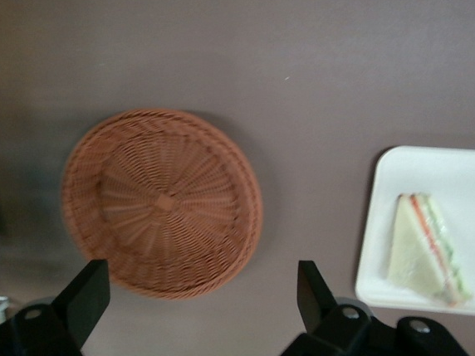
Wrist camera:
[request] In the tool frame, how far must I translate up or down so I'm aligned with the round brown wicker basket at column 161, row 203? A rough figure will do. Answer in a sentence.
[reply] The gripper should go 7cm down.
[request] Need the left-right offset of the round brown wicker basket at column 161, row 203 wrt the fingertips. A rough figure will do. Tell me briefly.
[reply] 9cm to the left, approximately.
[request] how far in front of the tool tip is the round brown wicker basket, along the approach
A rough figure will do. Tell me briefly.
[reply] About 33cm along the axis.
